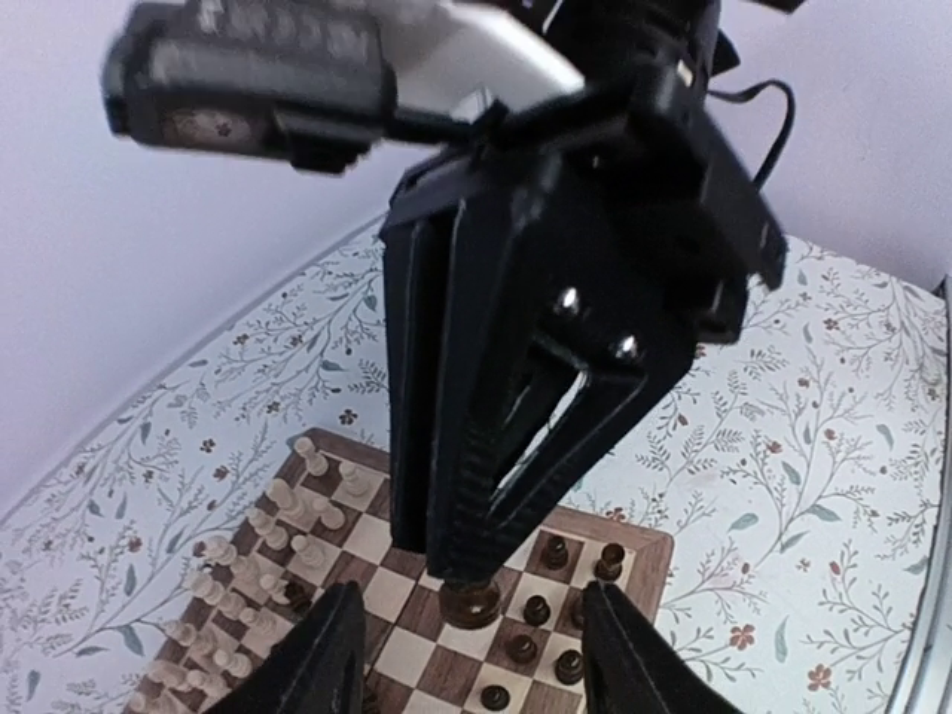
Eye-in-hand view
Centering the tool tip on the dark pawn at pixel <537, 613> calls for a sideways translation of 3.6 centimeters to the right.
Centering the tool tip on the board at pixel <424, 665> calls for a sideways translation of 2.8 centimeters to the left.
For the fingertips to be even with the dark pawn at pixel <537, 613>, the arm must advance 10.8 centimeters.
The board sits 25.3 centimeters from the camera.
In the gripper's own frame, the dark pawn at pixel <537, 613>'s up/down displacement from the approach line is 15.9 centimeters down.
